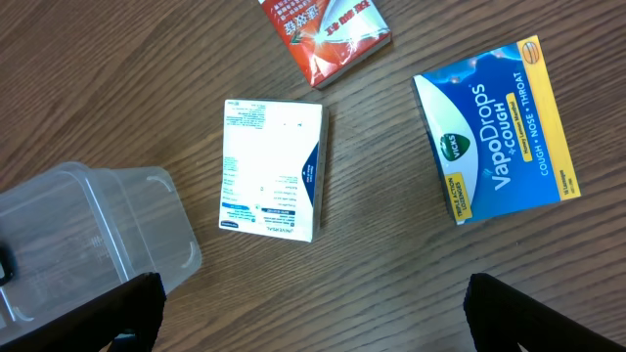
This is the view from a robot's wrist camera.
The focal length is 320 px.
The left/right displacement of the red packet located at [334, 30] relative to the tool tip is 1.6 cm to the right.
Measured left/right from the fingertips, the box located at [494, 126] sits 12.5 cm to the right.
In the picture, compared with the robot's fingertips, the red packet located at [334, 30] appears higher.
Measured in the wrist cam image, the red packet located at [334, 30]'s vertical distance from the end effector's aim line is 7.1 cm up.
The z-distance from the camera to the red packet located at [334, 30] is 23.4 cm.
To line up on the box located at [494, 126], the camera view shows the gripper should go up.
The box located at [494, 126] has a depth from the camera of 21.6 cm.
